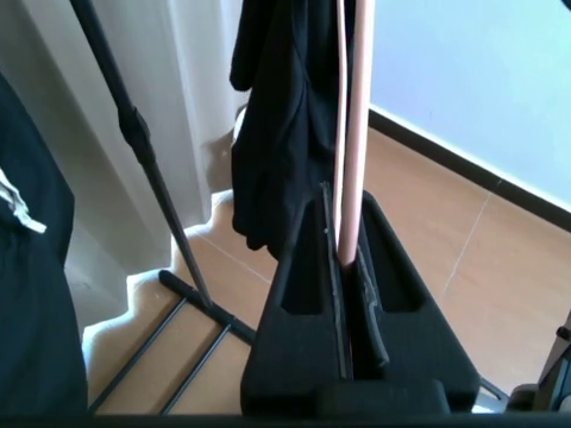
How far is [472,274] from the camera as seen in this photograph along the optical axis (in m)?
1.316

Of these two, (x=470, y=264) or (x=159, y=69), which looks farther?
(x=470, y=264)

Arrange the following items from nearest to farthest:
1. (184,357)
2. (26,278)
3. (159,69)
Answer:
(26,278) < (159,69) < (184,357)

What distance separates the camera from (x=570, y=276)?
4.270ft

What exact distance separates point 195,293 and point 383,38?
3.589ft

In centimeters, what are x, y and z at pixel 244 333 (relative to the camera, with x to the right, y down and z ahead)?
(-12.3, 36.6, 119.2)

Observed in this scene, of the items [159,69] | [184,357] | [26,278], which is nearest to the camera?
[26,278]

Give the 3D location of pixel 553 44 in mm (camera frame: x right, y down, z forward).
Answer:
(755, -478, 1035)

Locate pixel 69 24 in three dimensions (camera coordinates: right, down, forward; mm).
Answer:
(-313, -277, 578)

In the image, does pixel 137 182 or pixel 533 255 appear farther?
pixel 533 255

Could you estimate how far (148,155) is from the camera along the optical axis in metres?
0.569

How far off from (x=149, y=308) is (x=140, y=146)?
81.6cm

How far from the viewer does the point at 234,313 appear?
49.24 inches

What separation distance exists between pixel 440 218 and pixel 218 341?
914 mm

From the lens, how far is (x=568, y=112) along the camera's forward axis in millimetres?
1126

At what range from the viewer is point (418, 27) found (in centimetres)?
126.3

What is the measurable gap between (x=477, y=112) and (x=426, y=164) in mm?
307

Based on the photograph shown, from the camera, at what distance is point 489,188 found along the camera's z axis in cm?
149.2

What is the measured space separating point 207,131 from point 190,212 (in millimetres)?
315

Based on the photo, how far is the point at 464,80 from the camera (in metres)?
1.277

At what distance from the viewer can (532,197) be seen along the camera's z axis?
139.0 centimetres

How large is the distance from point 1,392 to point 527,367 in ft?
4.279

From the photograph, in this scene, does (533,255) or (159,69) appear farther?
(533,255)
